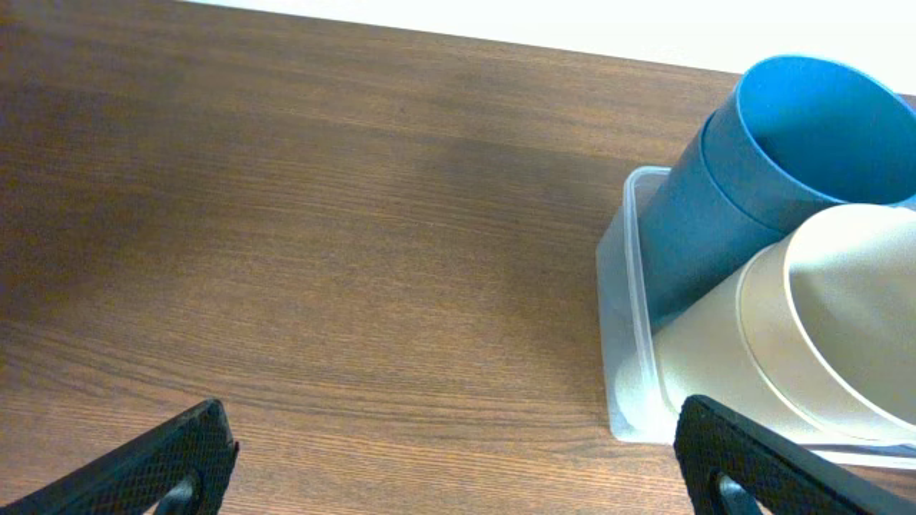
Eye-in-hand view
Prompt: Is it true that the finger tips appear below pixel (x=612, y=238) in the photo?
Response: Yes.

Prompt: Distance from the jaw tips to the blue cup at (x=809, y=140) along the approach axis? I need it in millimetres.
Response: It's 197 mm.

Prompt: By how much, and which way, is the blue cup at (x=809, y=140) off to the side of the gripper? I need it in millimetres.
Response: Maybe 201 mm to the right.

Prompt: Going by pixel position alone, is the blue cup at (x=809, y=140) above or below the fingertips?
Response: The blue cup at (x=809, y=140) appears above the fingertips in the shot.

